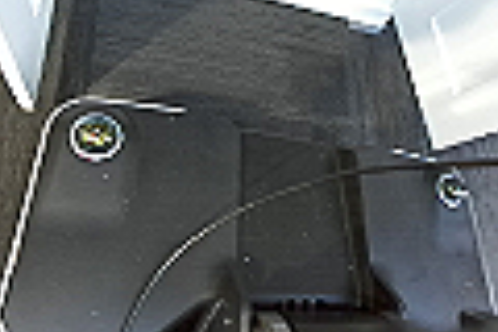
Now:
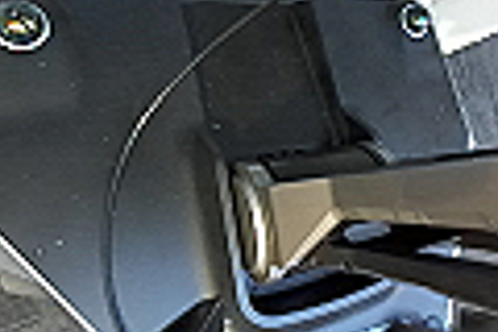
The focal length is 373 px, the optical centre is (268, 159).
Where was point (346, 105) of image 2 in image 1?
[375, 264]
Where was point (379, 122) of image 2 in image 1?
[405, 289]
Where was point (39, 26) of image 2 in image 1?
[113, 140]
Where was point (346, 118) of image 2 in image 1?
[375, 280]
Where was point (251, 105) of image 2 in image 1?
[282, 244]
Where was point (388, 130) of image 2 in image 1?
[413, 299]
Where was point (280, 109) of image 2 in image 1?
[309, 254]
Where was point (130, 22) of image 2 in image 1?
[192, 149]
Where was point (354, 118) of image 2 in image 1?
[383, 282]
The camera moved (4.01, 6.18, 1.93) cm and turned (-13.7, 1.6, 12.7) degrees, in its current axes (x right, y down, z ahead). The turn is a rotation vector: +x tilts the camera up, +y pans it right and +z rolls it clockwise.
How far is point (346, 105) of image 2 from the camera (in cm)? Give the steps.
In image 1: (375, 264)
Lens distortion: small
Corrected for the turn = (375, 264) rotated by (13.7, -1.6, -12.7) degrees = (371, 149)
Shift in y = 149 − 105 = 44 px
Pixels from centre = 149 − 159 = -10 px
Depth = (focal length × move down − pixels from centre × move ahead) ÷ shift = (373 × 6.18 − (-10) × 1.93) ÷ 44 = (2305.14 − (-19.3)) ÷ 44 = 2324.44 ÷ 44 = 52.8 cm
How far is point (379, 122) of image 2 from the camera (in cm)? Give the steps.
In image 1: (405, 289)
Lens distortion: small
Corrected for the turn = (405, 289) rotated by (13.7, -1.6, -12.7) degrees = (402, 165)
Shift in y = 165 − 122 = 43 px
Pixels from centre = 165 − 159 = 6 px
Depth = (focal length × move down − pixels from centre × move ahead) ÷ shift = (373 × 6.18 − 6 × 1.93) ÷ 43 = (2305.14 − 11.58) ÷ 43 = 2293.56 ÷ 43 = 53.3 cm
